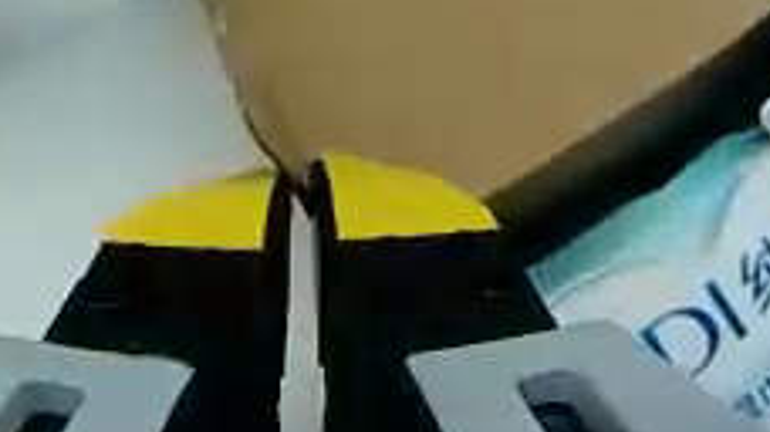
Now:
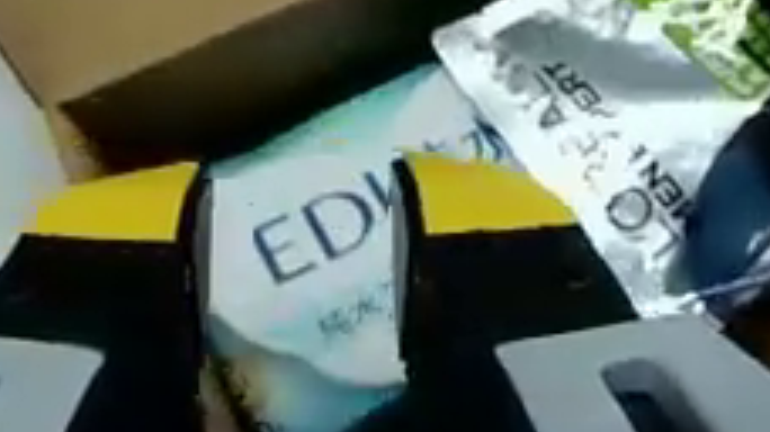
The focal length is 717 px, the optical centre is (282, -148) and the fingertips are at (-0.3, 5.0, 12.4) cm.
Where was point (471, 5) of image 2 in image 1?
out of view
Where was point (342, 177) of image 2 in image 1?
[680, 293]
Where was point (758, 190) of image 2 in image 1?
out of view
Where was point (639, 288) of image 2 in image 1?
out of view
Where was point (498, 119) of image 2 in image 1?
out of view
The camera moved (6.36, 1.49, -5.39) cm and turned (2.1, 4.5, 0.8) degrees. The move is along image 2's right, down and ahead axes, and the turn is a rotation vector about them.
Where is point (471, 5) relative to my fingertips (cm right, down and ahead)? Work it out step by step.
Match in image 1: out of view, so can't triangulate
Depth by eye ≈ 21.7 cm
Right of the camera ≈ 6.0 cm
Down from the camera ≈ 4.8 cm
From the fingertips = (right, down, depth) - fingertips = (6.0, 4.8, 21.7) - (-0.3, 5.0, 12.4) = (6.3, -0.2, 9.3) cm
Between the fingers? no
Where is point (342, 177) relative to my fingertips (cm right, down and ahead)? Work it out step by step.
Match in image 1: (680, 293)
Lens distortion: too large to triangulate
Depth by eye ≈ 17.2 cm
Right of the camera ≈ 1.6 cm
Down from the camera ≈ 8.5 cm
From the fingertips = (right, down, depth) - fingertips = (1.6, 8.5, 17.2) - (-0.3, 5.0, 12.4) = (1.9, 3.5, 4.8) cm
Between the fingers? no
